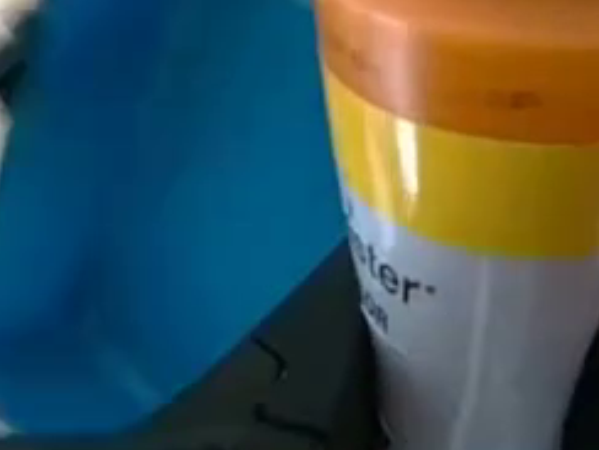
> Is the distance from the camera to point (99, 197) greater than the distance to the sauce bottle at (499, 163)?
Yep.
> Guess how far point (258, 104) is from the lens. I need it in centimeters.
36.8 cm from the camera.
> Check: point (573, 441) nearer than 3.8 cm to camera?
Nope.
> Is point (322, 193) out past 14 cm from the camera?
Yep.
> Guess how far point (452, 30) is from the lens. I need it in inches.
Depth: 2.3 in.
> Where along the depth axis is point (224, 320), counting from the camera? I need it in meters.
0.399 m.
